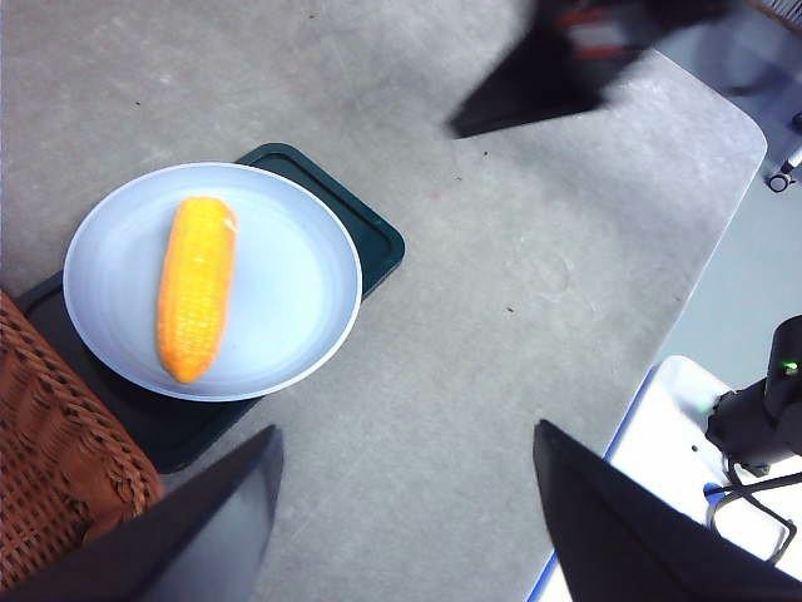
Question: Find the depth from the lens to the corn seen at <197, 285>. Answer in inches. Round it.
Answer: 15 inches

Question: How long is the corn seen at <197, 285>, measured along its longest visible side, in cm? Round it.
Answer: 14 centimetres

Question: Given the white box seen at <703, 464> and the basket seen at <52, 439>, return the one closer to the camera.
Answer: The basket

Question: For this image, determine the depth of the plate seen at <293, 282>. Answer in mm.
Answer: 453 millimetres

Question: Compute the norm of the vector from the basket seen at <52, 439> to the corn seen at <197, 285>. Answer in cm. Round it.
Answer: 12 centimetres

